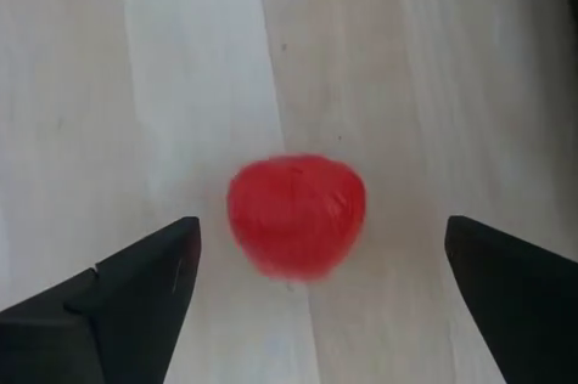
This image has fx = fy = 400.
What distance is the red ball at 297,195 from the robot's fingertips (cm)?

1.6 centimetres

